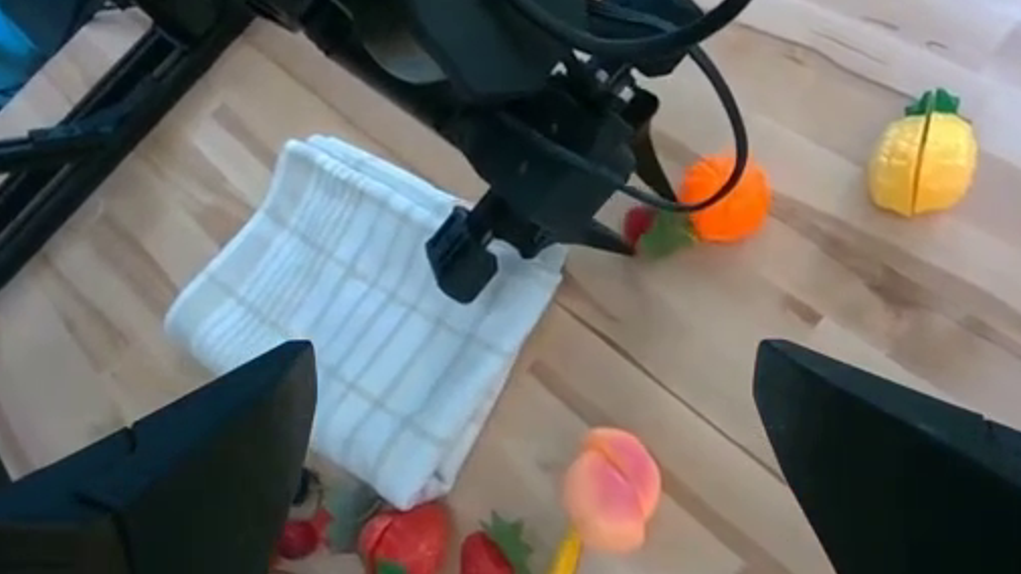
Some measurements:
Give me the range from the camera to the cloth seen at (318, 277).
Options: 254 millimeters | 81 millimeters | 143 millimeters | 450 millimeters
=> 450 millimeters
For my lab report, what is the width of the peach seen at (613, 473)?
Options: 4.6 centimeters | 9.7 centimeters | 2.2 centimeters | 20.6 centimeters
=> 4.6 centimeters
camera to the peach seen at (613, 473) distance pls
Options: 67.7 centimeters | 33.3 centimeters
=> 33.3 centimeters
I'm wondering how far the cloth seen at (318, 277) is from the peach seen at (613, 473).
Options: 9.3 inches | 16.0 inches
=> 9.3 inches
